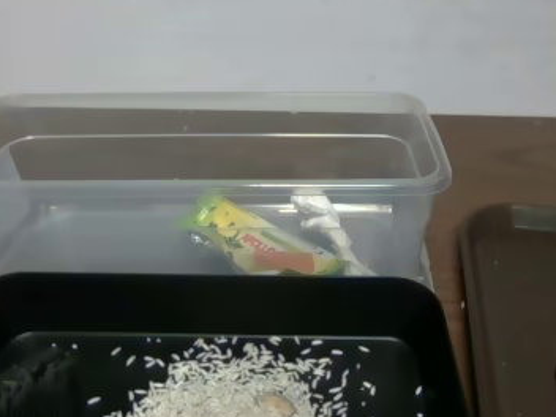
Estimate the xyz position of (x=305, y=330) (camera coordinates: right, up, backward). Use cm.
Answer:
(1.8, -7.5, -31.8)

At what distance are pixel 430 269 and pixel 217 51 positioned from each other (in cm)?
36.1

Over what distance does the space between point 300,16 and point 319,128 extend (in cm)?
22.5

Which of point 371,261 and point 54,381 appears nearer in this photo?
point 54,381

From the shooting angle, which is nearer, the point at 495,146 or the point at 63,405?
the point at 63,405

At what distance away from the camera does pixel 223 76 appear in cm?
60.3

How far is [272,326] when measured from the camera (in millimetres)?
318

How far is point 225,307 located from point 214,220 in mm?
54

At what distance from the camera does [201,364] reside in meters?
0.305

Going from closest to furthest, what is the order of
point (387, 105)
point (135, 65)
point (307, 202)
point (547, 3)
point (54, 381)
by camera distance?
1. point (54, 381)
2. point (307, 202)
3. point (387, 105)
4. point (547, 3)
5. point (135, 65)

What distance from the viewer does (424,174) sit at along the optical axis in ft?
1.025

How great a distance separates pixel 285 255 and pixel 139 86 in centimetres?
39.1

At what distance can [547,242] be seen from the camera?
0.382 metres

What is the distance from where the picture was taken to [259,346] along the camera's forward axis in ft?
1.031

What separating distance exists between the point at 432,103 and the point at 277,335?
38.3 cm

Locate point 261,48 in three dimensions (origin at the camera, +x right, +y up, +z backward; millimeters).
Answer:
(-18, 182, -578)

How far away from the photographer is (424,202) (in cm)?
28.8

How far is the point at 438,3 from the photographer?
1.728 feet

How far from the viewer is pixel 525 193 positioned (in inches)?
17.46

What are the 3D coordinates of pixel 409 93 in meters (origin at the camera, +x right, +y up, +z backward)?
(0.154, 0.134, -0.585)

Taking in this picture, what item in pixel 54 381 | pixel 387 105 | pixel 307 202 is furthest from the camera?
pixel 387 105

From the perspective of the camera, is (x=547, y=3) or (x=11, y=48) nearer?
(x=547, y=3)

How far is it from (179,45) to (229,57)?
5.9 centimetres
